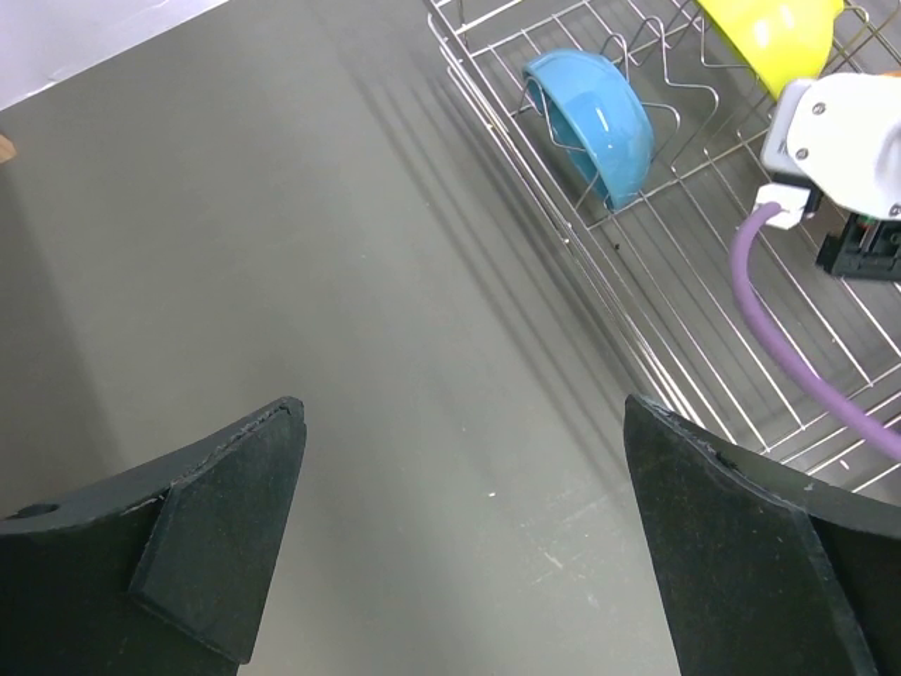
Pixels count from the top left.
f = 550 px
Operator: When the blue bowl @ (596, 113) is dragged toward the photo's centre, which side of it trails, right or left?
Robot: right
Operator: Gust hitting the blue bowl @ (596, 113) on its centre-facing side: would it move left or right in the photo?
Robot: right
